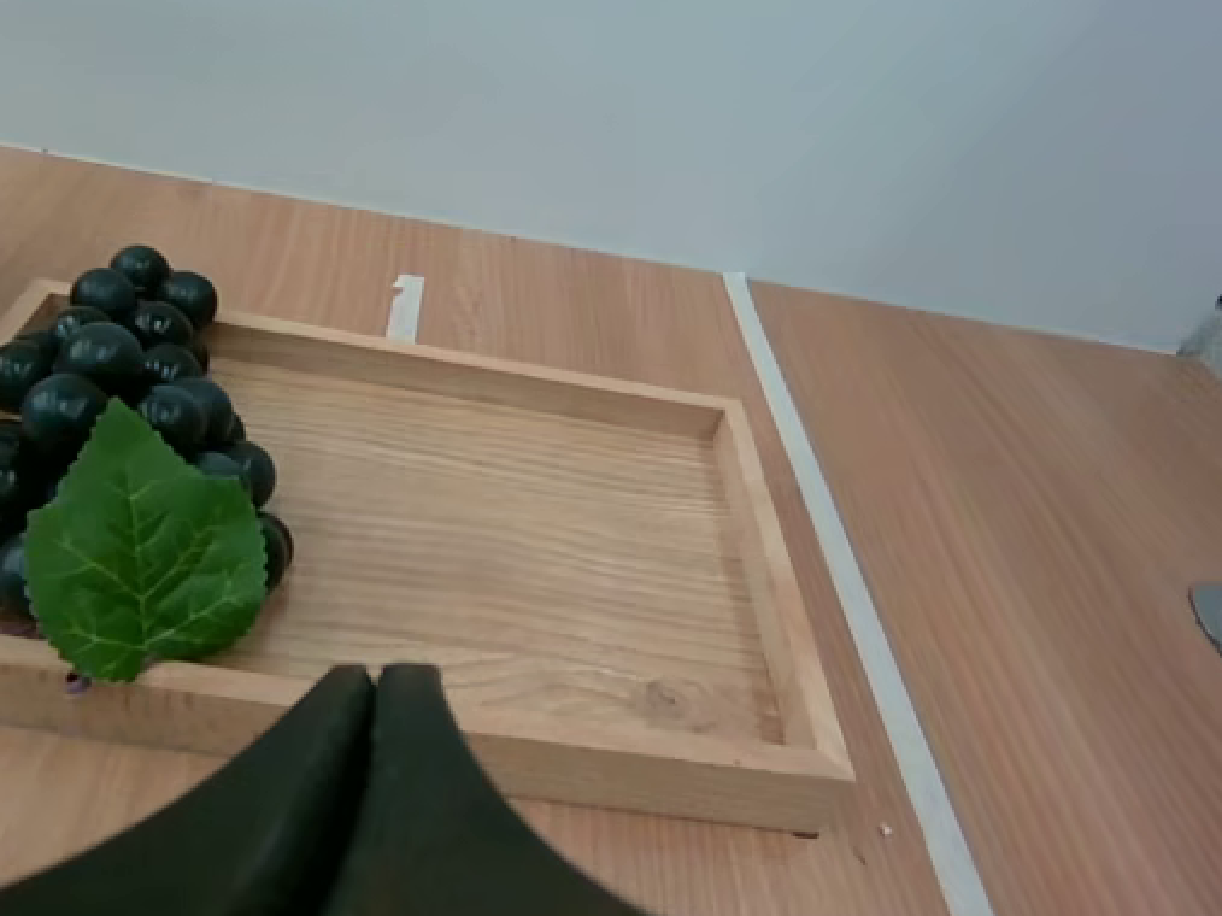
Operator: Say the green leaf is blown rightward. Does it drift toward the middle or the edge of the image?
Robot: the middle
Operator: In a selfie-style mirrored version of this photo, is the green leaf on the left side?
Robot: no
